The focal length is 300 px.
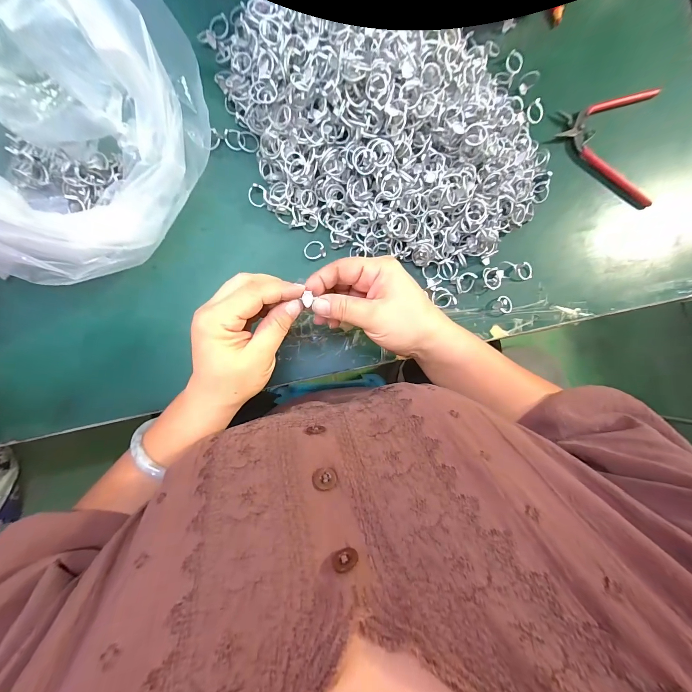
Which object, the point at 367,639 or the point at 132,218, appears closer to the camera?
the point at 367,639

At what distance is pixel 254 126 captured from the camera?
1.002 feet

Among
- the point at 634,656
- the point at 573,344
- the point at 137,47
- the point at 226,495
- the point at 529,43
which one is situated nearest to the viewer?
the point at 634,656

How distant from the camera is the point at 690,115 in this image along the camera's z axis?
1.213 ft

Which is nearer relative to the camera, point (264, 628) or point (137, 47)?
point (264, 628)

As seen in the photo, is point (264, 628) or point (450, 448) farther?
point (450, 448)

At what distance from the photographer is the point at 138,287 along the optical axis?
0.977ft

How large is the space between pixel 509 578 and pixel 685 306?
1706 millimetres

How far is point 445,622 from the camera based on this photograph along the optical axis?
12.1cm

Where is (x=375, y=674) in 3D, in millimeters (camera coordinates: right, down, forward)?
(11, 124, 112)

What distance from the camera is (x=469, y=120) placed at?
0.900ft

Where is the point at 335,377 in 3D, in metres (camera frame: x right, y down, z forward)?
(-0.035, 0.108, 1.032)

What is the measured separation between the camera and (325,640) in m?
0.114

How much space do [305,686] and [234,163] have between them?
399mm

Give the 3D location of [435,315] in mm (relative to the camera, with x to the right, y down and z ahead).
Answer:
(71, -24, 235)

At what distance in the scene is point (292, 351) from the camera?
30.7 cm

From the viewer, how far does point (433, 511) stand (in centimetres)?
15.4

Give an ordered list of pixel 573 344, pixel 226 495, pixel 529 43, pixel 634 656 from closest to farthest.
1. pixel 634 656
2. pixel 226 495
3. pixel 529 43
4. pixel 573 344

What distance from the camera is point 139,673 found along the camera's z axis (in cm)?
11.1

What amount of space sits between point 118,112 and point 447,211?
0.298 meters

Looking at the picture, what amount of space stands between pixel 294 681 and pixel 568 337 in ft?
4.302

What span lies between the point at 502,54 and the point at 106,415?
1.919ft

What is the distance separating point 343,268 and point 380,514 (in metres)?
0.170
